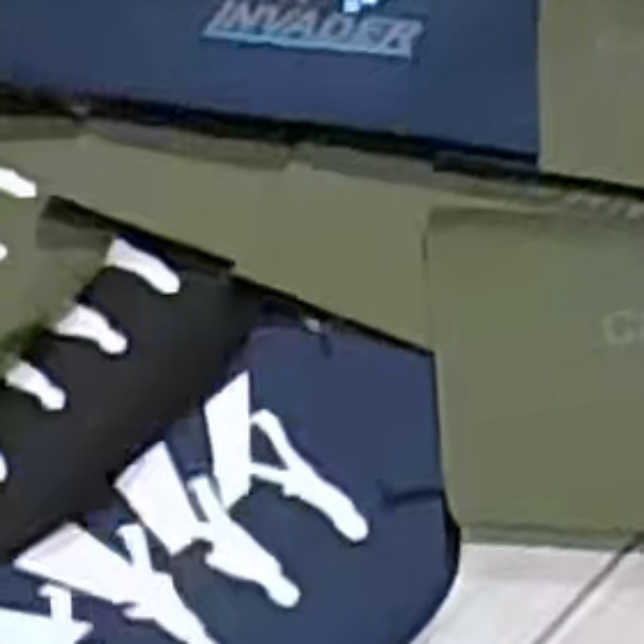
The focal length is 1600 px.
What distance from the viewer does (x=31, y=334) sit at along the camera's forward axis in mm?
772

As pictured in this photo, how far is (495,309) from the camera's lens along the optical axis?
82.3 cm

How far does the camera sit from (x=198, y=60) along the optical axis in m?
0.917

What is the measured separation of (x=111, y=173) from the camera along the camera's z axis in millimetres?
845

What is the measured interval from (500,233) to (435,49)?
0.472ft

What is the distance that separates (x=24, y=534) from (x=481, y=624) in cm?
20.3

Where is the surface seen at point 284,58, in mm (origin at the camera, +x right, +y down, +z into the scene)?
(-22, -151, 924)

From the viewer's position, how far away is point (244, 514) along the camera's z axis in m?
0.721

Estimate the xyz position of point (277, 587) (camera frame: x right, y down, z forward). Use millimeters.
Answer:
(-20, 116, 697)

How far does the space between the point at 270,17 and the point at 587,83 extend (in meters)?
0.185

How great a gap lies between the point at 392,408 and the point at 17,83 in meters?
0.297

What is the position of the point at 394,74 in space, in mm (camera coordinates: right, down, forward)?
(40, -139, 914)

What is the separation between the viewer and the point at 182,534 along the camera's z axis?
2.321 ft

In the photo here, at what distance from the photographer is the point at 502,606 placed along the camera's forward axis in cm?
70.1

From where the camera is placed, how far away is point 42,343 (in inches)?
30.21

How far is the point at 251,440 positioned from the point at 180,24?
0.296m

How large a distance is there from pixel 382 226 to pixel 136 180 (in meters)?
0.132

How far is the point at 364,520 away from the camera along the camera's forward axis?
723mm
